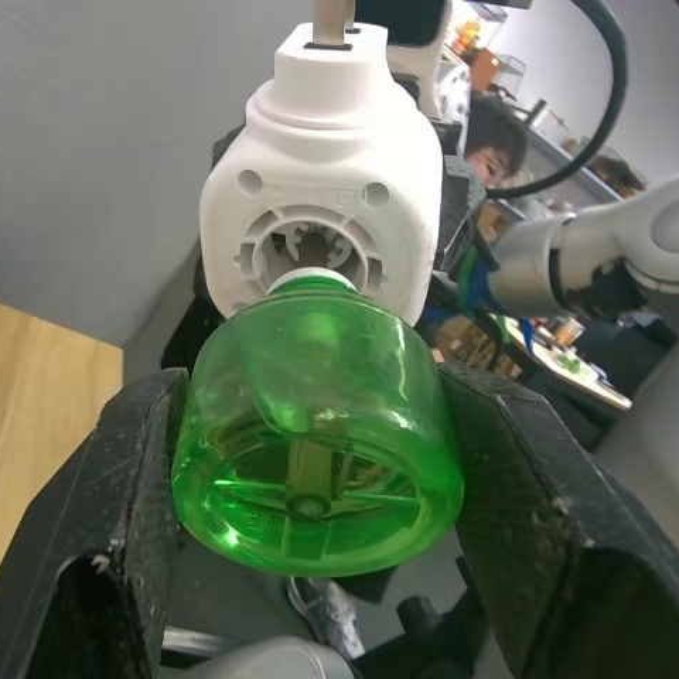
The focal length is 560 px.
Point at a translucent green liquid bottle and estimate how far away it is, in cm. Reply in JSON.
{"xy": [314, 467], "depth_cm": 7.8}
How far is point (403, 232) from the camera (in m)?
0.110
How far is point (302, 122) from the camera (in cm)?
10.6
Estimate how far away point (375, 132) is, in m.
0.108
